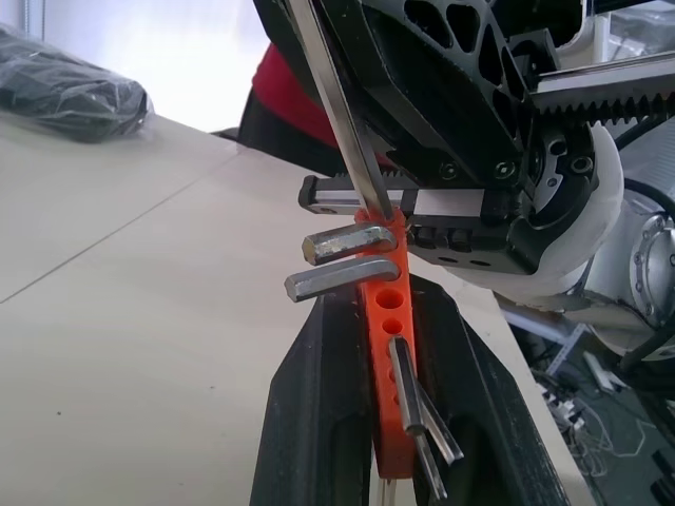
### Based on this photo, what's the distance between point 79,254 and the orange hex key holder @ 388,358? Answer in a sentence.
Taking depth into account, point 79,254 and the orange hex key holder @ 388,358 are 0.305 m apart.

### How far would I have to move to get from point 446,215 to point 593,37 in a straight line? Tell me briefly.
The distance of point 446,215 from point 593,37 is about 0.074 m.

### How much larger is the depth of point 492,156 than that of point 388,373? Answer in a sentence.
In this image, point 492,156 is behind point 388,373 by roughly 0.026 m.

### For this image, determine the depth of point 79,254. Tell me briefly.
The image puts point 79,254 at a depth of 0.299 m.

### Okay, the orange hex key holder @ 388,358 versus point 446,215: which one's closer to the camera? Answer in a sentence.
Looking at the orange hex key holder @ 388,358 and point 446,215, what sits nearer the lens is the orange hex key holder @ 388,358.

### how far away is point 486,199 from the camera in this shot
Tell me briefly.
Point 486,199 lies at roughly 0.102 m from the camera.

